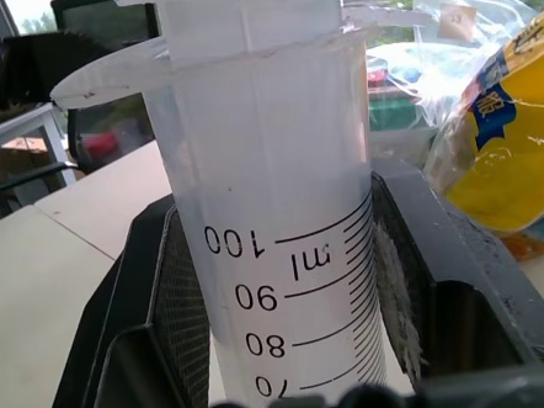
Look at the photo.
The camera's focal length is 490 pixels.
Question: From where this photo was taken, how far away is the surface at (376, 289)? Roughly is fine.
Answer: 0.09 meters

Question: Which sits further from the lens, the surface at (229, 353) or the surface at (200, 95)?
Answer: the surface at (229, 353)

Question: Relative to the camera, is the surface at (506, 178) nearer than the surface at (305, 308)? (yes/no)
Answer: no

